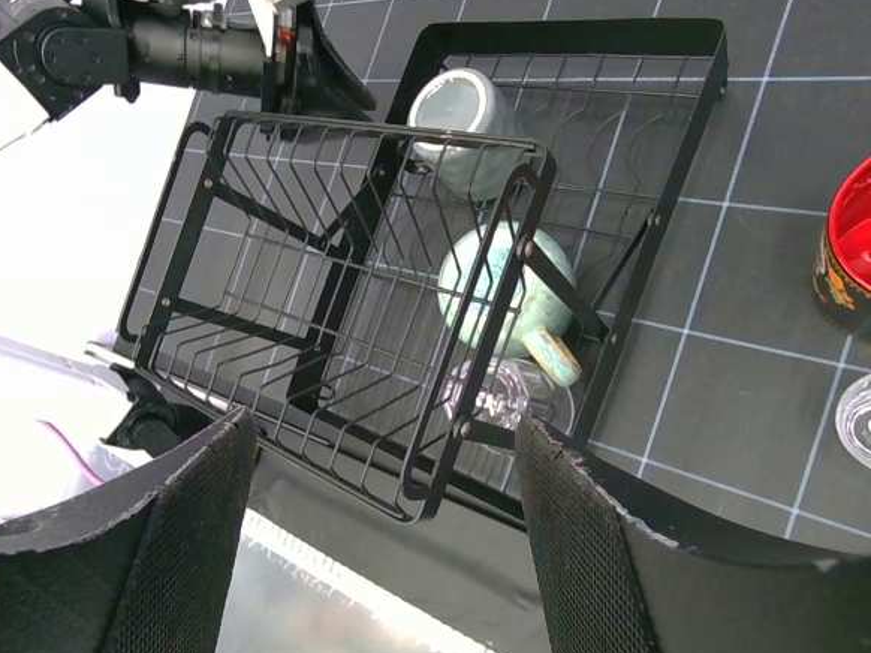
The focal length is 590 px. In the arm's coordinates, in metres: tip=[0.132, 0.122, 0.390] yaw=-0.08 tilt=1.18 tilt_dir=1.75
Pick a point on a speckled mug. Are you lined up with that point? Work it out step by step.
Speckled mug: at (533, 334)
Spot straight below the gripper: (642, 467)
Offset right in the picture ≈ -0.052 m
Offset up in the picture ≈ 0.094 m
Picture right, in the arm's axes = (cos(yaw), sin(yaw)) = (cos(-0.08), sin(-0.08)) = (0.997, -0.080)
Picture up, in the arm's axes = (-sin(yaw), cos(yaw)) = (0.080, 0.997)
Move = offset right × picture right + offset up × picture up = -0.052 × (0.997, -0.080) + 0.094 × (0.080, 0.997) = (-0.044, 0.098) m
Target = tip + move = (0.132, 0.122) + (-0.044, 0.098) = (0.088, 0.220) m
Length of the move = √((-0.044)² + 0.098²) = 0.107 m
Lined up (within 0.02 m)? 0.107 ≥ 0.02, so no
